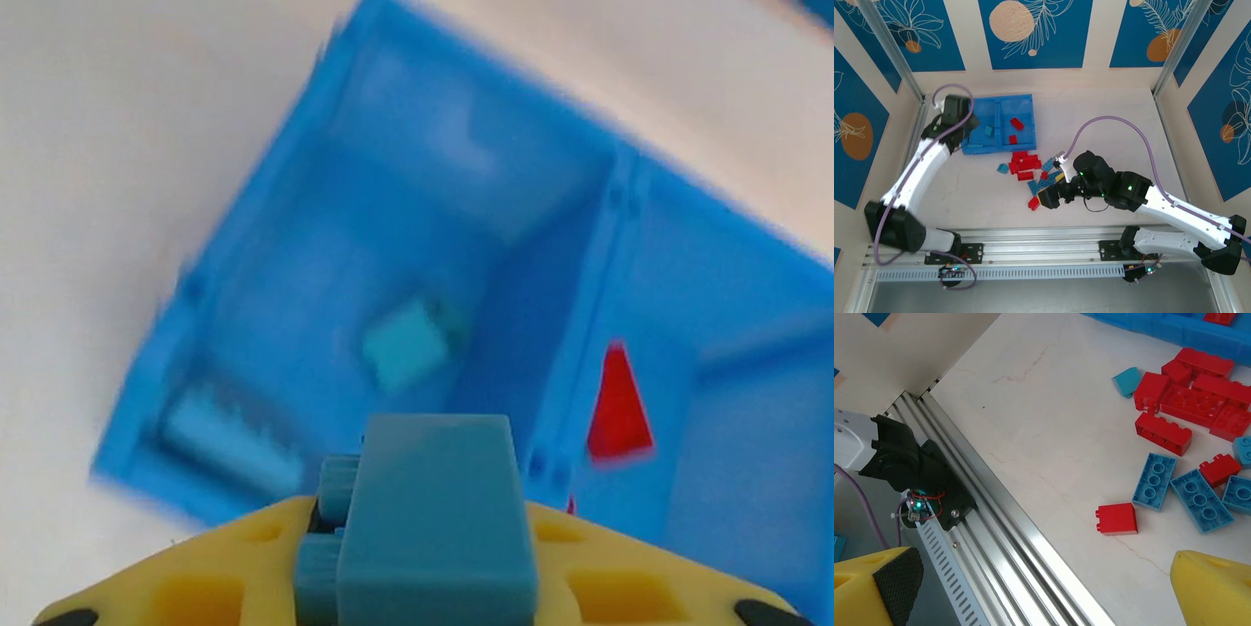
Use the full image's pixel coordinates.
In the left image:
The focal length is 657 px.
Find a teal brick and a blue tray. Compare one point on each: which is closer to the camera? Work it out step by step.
Teal brick: at (427, 535), depth ≈ 6.7 cm
Blue tray: at (230, 252), depth ≈ 23.6 cm
Comparison: 6.7 < 23.6
Closer: teal brick
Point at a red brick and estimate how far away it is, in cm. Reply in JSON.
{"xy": [616, 406], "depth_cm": 37.1}
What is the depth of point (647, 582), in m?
0.07
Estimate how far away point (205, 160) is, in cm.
36.1
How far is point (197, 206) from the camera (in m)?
0.35
